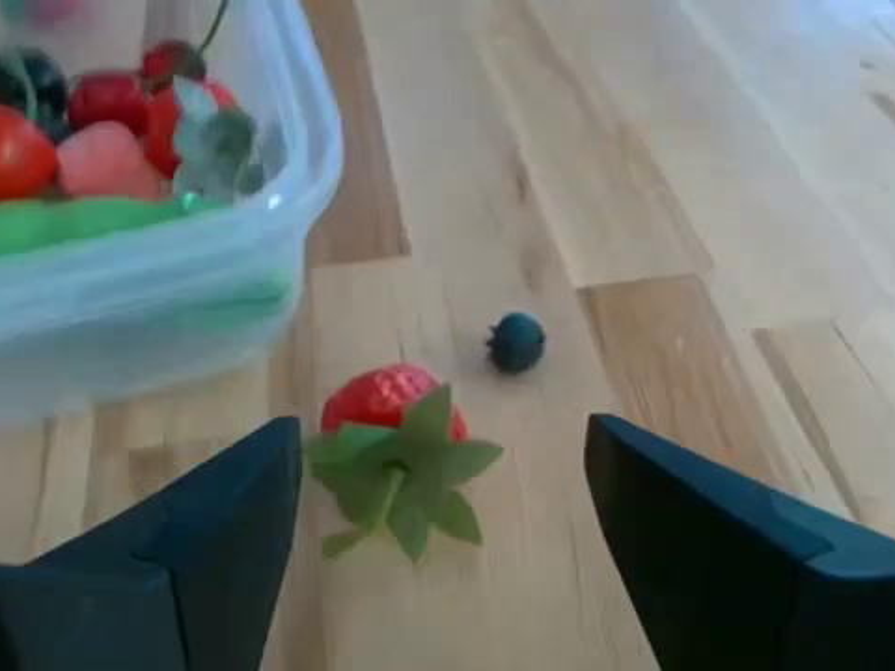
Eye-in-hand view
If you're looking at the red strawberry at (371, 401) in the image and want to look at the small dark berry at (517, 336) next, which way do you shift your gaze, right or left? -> Right
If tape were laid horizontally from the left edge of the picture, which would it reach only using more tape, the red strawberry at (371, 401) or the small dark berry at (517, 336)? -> The small dark berry
